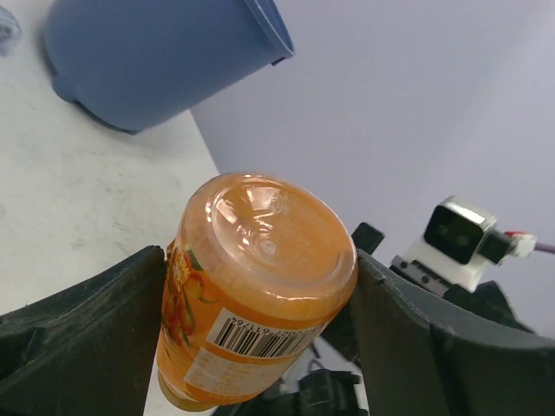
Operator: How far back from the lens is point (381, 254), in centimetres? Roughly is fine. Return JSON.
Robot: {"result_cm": 79}
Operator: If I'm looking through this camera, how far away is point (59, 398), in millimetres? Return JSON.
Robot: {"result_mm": 72}
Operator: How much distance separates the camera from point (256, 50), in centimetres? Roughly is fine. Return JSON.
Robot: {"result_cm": 45}
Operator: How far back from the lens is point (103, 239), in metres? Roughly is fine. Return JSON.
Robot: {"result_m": 0.44}
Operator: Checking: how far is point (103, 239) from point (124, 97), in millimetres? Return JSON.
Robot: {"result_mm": 183}
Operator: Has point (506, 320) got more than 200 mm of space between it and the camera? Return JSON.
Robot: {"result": true}
